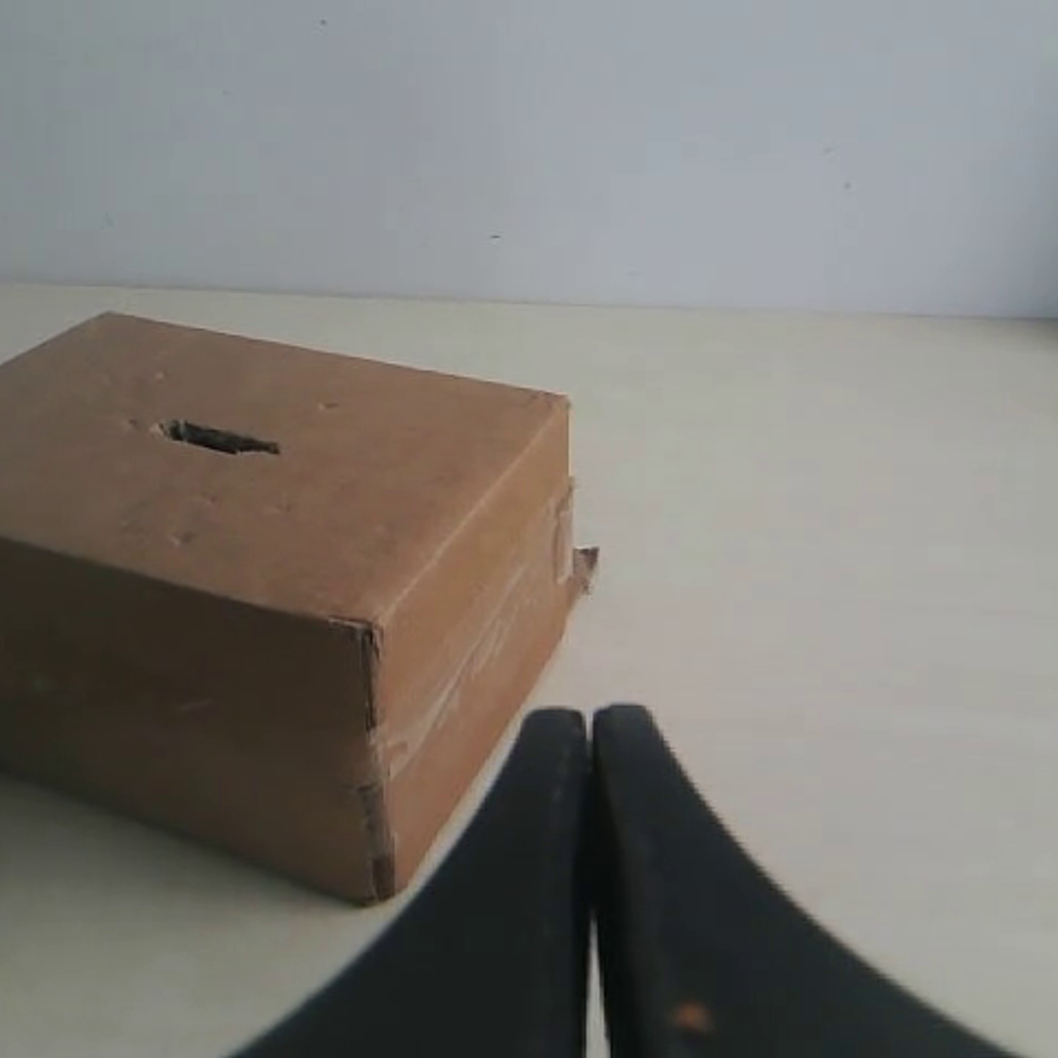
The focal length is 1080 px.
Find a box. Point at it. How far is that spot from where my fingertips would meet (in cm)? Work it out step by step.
Where the fingertips would meet: pixel (585, 789), depth ≈ 12.0 cm
Box: pixel (199, 596), depth ≈ 28.2 cm
Ahead = object depth − fingertip depth = 28.2 − 12.0 = 16.2 cm
Right of the fingertips ≈ -9.8 cm
Down from the fingertips ≈ -0.5 cm
Straight-line distance = √(ahead² + right² + down²) = √(16.2² + (-9.8)² + (-0.5)²) = 18.9 cm
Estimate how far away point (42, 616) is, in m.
0.315
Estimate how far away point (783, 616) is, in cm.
43.8
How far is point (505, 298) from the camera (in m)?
0.705
